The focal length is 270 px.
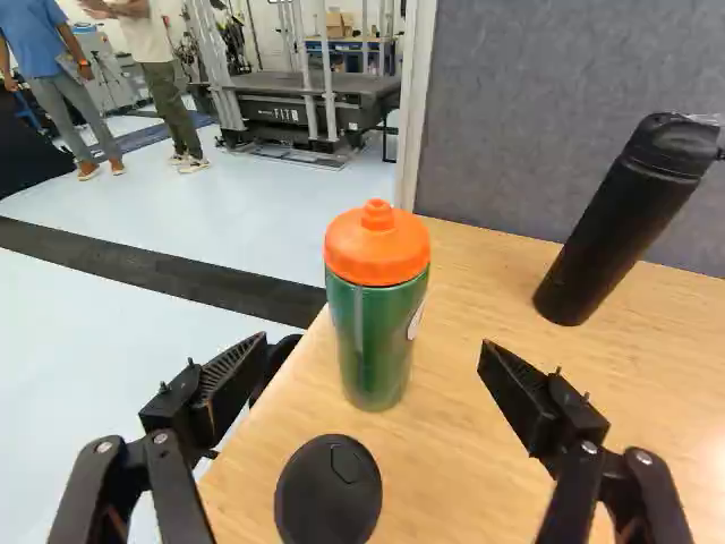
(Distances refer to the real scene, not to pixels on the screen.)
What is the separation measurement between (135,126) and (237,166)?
265.6cm

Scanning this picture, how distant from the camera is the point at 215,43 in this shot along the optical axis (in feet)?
7.205

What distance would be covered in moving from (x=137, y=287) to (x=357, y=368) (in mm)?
1661

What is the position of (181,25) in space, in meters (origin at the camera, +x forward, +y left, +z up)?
(4.979, 3.661, 4.911)

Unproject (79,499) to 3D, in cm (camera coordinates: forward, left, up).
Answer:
(7.9, 9.2, -6.8)

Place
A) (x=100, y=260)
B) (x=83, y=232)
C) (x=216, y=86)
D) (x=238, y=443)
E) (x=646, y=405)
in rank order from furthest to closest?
(x=216, y=86)
(x=83, y=232)
(x=100, y=260)
(x=646, y=405)
(x=238, y=443)

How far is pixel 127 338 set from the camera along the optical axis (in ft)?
3.758

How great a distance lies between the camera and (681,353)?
0.335 metres

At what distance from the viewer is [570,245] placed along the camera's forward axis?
32.2cm

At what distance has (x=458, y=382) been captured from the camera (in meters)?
0.305

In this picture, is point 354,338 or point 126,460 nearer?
point 126,460

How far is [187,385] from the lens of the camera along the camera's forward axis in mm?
125

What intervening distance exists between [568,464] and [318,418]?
0.230m

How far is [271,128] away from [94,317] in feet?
7.169

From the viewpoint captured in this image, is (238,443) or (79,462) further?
(238,443)

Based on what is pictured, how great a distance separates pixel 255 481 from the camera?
0.234 meters

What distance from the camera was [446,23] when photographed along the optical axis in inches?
15.65

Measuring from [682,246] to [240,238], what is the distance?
73.24 inches

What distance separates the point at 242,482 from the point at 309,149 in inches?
122.82

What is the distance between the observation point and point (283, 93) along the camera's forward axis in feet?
7.324

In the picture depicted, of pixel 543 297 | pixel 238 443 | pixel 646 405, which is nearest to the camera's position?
pixel 238 443

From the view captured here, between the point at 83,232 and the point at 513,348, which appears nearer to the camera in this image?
the point at 513,348

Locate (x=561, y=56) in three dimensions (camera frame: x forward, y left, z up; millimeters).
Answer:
(372, -265, 319)
